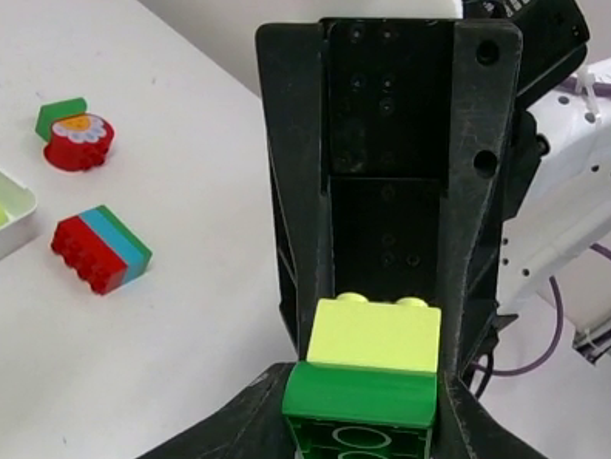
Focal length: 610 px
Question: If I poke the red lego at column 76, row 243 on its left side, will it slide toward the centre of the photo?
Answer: yes

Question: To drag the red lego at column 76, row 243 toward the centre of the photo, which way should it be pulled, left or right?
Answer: right

